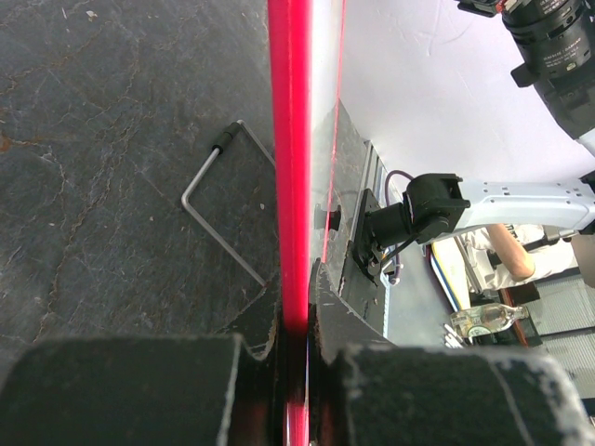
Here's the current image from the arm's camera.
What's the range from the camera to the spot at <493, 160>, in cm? About 82.3 cm.
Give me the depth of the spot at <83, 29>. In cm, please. About 24.9 cm.
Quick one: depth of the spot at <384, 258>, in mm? About 584 mm.
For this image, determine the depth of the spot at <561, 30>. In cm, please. About 32.5 cm.
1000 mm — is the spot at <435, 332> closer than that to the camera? Yes.
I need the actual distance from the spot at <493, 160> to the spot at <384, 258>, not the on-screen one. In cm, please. About 43.4 cm.
